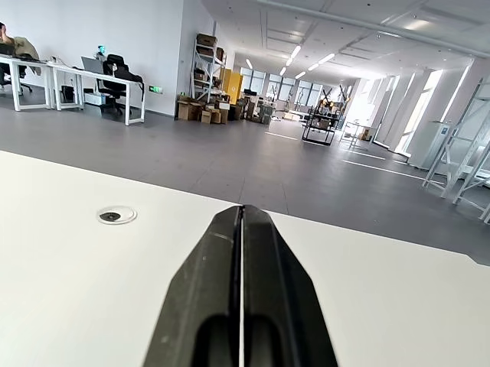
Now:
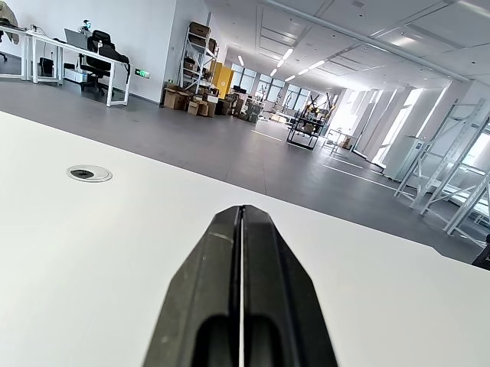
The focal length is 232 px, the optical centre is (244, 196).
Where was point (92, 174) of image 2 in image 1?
[119, 216]
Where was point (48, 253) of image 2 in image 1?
[85, 305]
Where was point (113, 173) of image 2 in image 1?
[137, 211]
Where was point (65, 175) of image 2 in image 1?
[94, 219]
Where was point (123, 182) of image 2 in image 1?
[146, 219]
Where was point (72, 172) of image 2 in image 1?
[101, 216]
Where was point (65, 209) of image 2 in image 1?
[97, 257]
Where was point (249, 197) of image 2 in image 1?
hidden
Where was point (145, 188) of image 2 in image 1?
[167, 223]
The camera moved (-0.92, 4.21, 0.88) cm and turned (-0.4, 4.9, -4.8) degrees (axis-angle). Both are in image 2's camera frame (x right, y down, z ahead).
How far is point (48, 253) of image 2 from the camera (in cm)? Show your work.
Same point in image 1: (85, 305)
Lens distortion: small
Without the rotation = (85, 305) rotated by (0.4, -4.9, 4.8) degrees = (45, 295)
Disparity in y = 295 - 253 = 42 px
Pixels from centre = 295 - 196 = 99 px
Depth = (focal length · move down - pixels from centre · move ahead) / disparity = (232 · 4.21 - 99 · 0.88) / 42 = (976.72 - 87.12) / 42 = 889.6 / 42 = 21.2 cm
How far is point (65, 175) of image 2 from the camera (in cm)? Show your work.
Same point in image 1: (94, 219)
Lens distortion: small
Without the rotation = (94, 219) rotated by (0.4, -4.9, 4.8) degrees = (63, 204)
Disparity in y = 204 - 175 = 29 px
Pixels from centre = 204 - 196 = 8 px
Depth = (focal length · move down - pixels from centre · move ahead) / disparity = (232 · 4.21 - 8 · 0.88) / 29 = (976.72 - 7.04) / 29 = 969.68 / 29 = 33.4 cm
